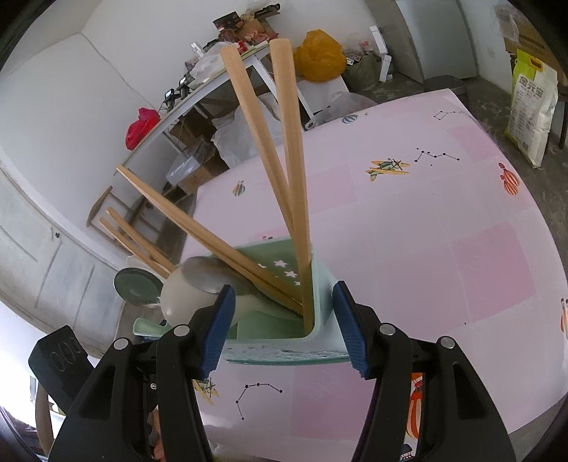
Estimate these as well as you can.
distance from the spot at pixel (121, 204) to the spot at pixel (210, 307)? Measure in cm. Round it. Just the number.
Answer: 196
The spot at pixel (296, 207) and the spot at pixel (365, 99): which is further from the camera?
Answer: spot at pixel (365, 99)
From this vantage point, how far off is the spot at pixel (210, 307)? Measure in cm. Round it. Just the number.
Answer: 9
closer to camera: the spot at pixel (138, 254) or the spot at pixel (121, 204)?
Answer: spot at pixel (138, 254)
Which lies at a shorter distance from the camera: the spot at pixel (118, 152) or the spot at pixel (397, 348)?
Answer: spot at pixel (397, 348)
